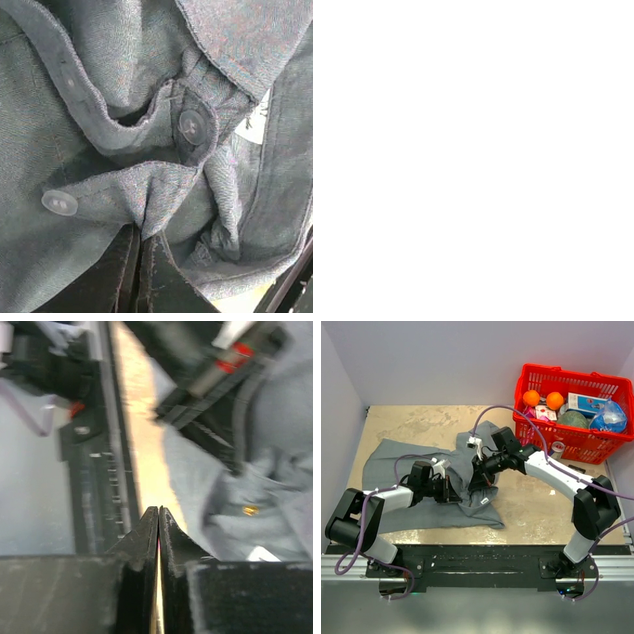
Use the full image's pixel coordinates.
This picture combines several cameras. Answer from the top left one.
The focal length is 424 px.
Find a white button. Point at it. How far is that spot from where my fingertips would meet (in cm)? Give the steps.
Where the fingertips would meet: at (143, 235), depth ≈ 14.8 cm
White button: at (60, 201), depth ≈ 14.3 cm
Forward = object depth - fingertip depth = 14.3 - 14.8 = -0.5 cm
Right of the fingertips ≈ -2.8 cm
Down from the fingertips ≈ -1.2 cm
Distance = sqrt(forward^2 + right^2 + down^2) = sqrt((-0.5)^2 + (-2.8)^2 + (-1.2)^2) = 3.1 cm
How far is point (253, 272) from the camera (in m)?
0.18
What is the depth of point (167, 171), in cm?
13.5
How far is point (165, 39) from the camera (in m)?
0.14
